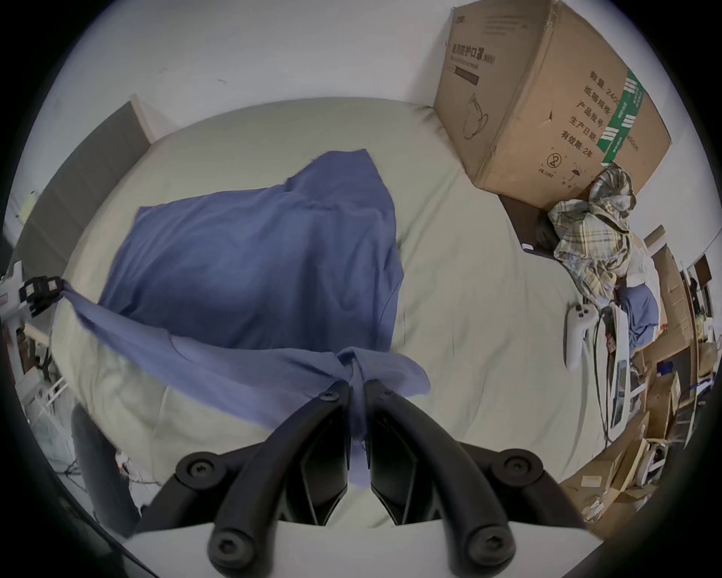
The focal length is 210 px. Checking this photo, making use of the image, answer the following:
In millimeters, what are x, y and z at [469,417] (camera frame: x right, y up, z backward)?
(134, -158, -212)

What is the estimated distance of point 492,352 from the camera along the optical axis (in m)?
0.246

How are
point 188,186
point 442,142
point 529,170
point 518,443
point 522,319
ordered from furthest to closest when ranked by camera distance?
point 442,142 > point 188,186 > point 529,170 > point 522,319 > point 518,443

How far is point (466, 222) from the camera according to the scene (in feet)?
1.116

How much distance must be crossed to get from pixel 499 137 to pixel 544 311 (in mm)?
330

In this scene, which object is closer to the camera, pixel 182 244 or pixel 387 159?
pixel 182 244

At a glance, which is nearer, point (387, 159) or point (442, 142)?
point (387, 159)

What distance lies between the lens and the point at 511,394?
0.222 meters

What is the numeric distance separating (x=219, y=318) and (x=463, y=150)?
63.1 centimetres

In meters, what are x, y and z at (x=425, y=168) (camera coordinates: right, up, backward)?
(0.139, 0.264, -0.404)

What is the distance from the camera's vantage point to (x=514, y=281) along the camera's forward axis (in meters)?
0.295

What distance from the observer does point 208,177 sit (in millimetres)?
378

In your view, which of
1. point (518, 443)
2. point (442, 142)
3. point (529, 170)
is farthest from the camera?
point (442, 142)

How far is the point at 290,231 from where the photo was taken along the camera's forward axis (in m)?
0.300

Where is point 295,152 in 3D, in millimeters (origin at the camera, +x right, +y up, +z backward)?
(-150, 314, -410)

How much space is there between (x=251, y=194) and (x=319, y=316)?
0.274 metres

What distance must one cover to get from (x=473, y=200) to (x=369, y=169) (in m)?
0.217

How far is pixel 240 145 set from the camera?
17.36 inches

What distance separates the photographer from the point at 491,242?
32.5 cm

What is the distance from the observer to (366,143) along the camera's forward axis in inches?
17.17

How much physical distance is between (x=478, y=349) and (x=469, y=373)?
0.115 feet

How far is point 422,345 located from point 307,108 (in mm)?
804

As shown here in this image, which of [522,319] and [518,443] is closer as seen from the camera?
[518,443]
